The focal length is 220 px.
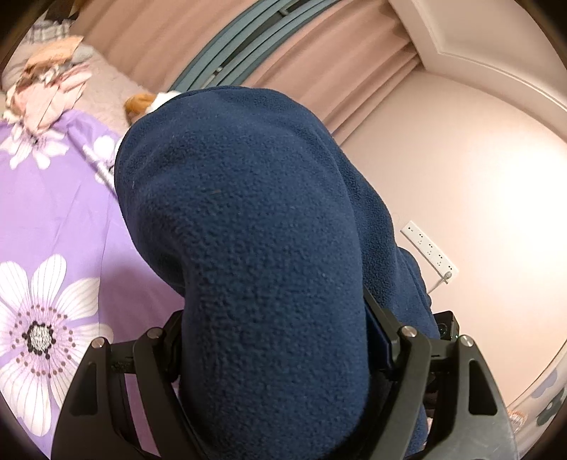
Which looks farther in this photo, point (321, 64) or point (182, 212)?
point (321, 64)

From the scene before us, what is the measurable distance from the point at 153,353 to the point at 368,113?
71.29 inches

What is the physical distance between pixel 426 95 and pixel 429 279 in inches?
54.96

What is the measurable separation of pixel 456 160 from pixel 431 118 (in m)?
0.41

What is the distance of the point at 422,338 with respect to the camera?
0.06 meters

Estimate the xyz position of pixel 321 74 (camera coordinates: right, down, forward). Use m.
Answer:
(0.241, -1.031, 1.118)

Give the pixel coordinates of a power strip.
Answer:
[429,251]

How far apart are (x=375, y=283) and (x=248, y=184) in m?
0.08

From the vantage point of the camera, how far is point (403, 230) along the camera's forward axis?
1045mm

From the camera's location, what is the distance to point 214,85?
3.177ft

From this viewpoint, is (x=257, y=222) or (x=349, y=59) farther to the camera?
(x=349, y=59)

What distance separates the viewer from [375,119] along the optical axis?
4.585 ft

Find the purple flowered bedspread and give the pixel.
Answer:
(53, 219)

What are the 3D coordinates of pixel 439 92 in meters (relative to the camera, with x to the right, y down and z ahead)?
(1.217, -1.109, 1.100)

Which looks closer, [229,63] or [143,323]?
[143,323]

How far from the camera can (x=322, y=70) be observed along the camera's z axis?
43.43 inches

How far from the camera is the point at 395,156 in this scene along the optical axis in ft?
3.96

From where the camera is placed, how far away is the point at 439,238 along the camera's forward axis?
2.944ft

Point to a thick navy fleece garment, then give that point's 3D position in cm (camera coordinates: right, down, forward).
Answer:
(248, 248), at (-0.9, 0.4, 5.8)

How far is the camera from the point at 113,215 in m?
0.31
